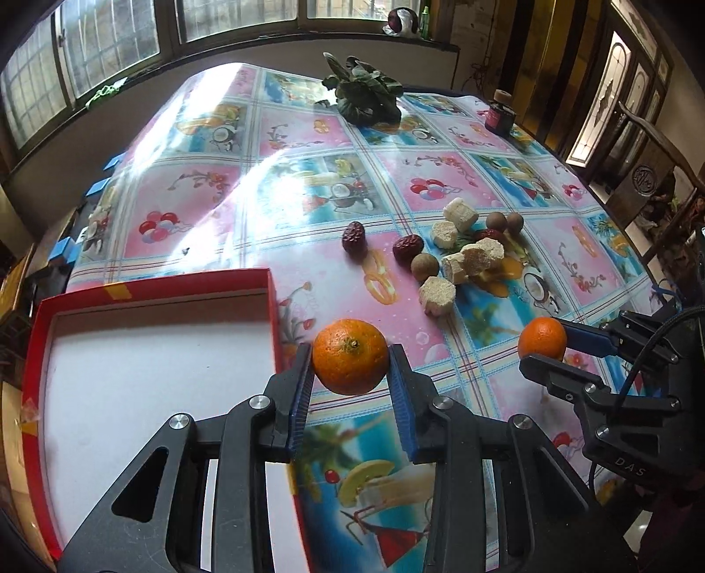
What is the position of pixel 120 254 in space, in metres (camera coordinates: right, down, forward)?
(-0.234, -0.035, 0.203)

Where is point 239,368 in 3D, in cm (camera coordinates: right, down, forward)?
(-7.3, 5.3, 16.3)

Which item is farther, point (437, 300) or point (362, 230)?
point (362, 230)

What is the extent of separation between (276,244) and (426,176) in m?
0.194

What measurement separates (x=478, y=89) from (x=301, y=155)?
1.463 metres

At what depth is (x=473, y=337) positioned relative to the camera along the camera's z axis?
0.187 m

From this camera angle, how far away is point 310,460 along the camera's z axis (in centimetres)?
13.8

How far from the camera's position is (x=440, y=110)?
45.1 cm

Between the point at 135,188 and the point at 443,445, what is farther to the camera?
the point at 135,188

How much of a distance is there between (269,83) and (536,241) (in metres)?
0.495

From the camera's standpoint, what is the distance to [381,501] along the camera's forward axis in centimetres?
12.5

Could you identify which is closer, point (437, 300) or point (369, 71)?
point (437, 300)

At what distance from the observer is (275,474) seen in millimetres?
129

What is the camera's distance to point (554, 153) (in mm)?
394

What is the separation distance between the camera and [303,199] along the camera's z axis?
0.262 metres

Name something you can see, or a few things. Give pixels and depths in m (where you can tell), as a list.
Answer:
- red box (154, 287): 0.167 m
- wooden chair (652, 176)

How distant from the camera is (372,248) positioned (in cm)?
22.9

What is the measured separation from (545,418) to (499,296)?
11.2 cm
